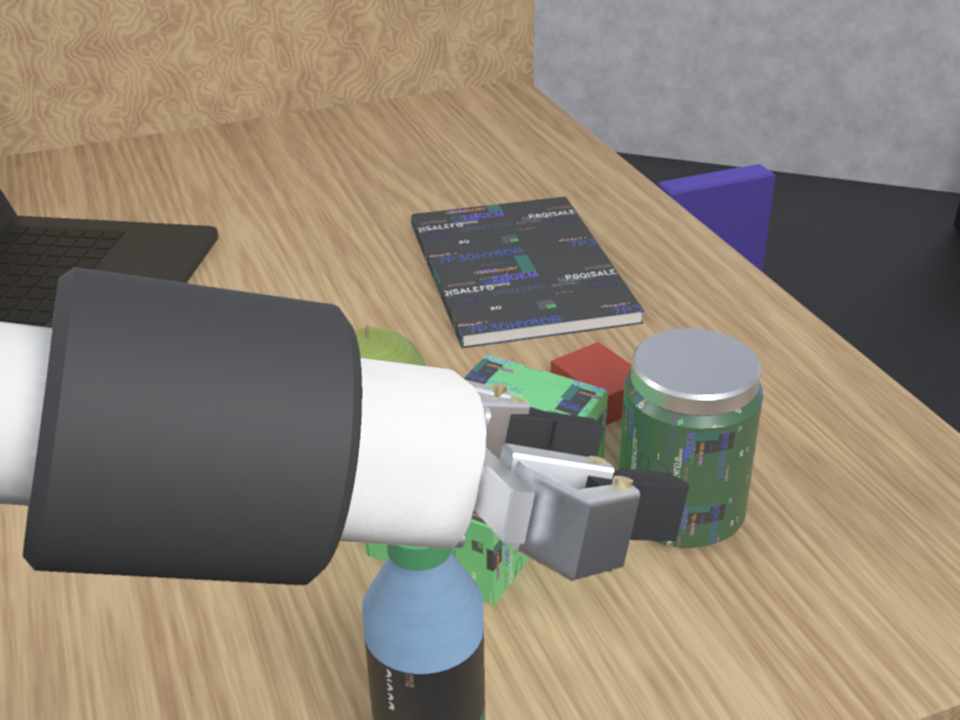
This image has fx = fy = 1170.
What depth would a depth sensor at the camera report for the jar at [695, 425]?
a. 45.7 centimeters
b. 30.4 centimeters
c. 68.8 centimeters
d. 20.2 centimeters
c. 68.8 centimeters
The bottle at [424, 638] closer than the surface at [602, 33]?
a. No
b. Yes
b. Yes
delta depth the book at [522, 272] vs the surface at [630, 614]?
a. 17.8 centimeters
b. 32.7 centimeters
b. 32.7 centimeters
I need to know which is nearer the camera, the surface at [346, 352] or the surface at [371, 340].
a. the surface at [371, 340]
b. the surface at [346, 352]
b. the surface at [346, 352]
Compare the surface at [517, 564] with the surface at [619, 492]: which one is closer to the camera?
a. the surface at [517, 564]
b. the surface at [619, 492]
b. the surface at [619, 492]
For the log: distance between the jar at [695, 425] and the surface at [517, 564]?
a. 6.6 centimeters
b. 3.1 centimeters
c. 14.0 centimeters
c. 14.0 centimeters
